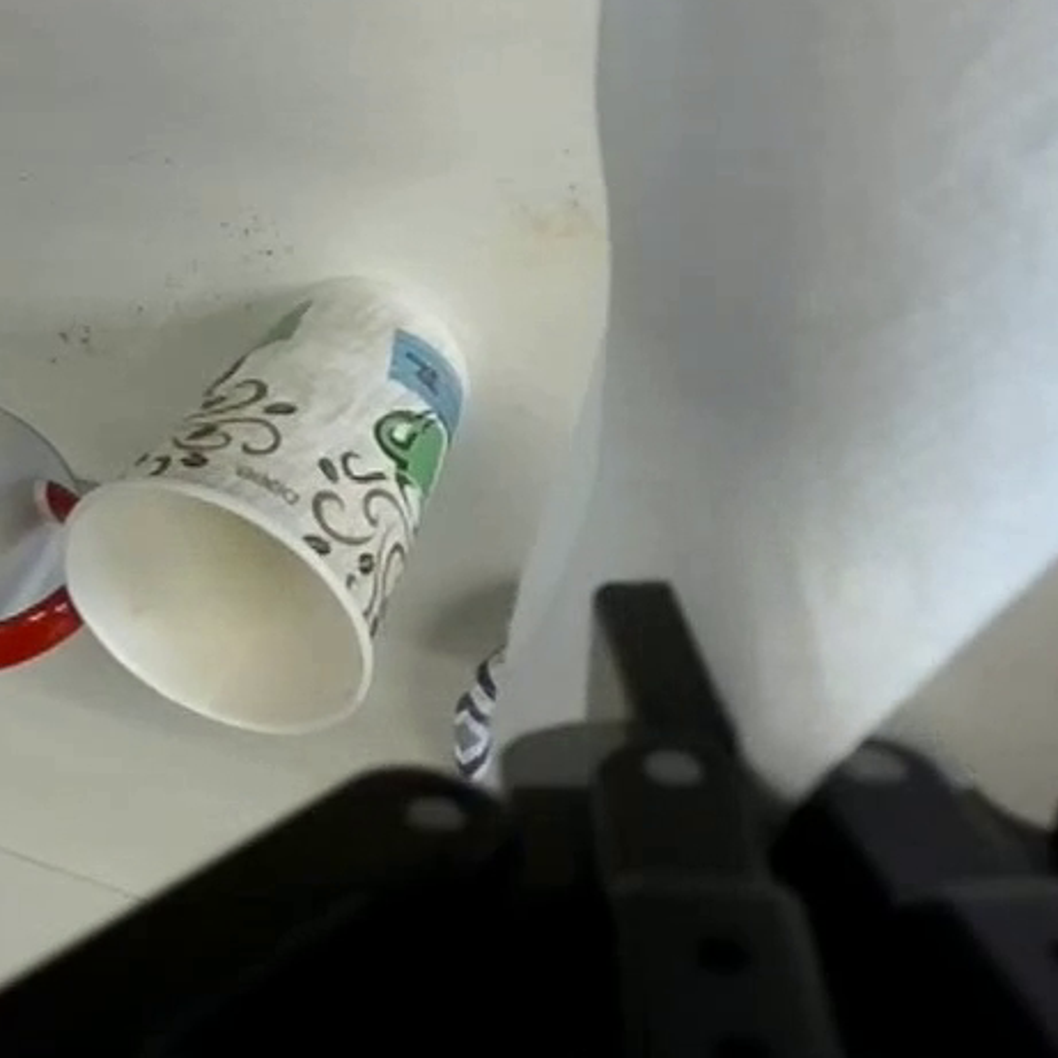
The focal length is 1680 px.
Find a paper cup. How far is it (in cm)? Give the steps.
Pixel: (212, 634)
Opposite edges: (184, 703), (331, 285)
Size in pixels = √((331 − 184)² + (703 − 285)²) = 443 px
Physical size ≈ 12.7 cm
Distance = focal length × physical size / size in pixels = 1680 × 12.7 / 443 = 48.2 cm
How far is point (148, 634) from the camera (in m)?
0.47
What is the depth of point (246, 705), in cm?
46.4
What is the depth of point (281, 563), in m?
0.45
